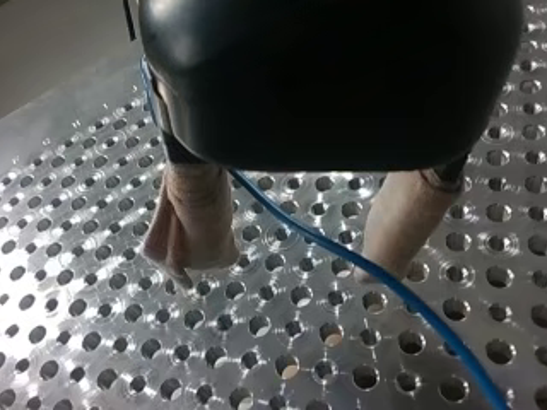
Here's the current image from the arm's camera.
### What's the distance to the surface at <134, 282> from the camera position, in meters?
0.227m.

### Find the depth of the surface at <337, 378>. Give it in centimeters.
17.8cm.

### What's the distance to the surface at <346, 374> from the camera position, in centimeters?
17.8cm.

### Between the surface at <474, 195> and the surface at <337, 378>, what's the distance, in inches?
3.6in.

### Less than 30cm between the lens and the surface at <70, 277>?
Yes.

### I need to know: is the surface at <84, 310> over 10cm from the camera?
Yes.

